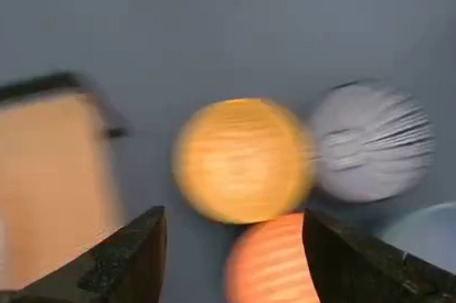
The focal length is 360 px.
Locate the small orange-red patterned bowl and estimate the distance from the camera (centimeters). (275, 279), 33.2 cm
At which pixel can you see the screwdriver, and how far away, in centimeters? not in frame
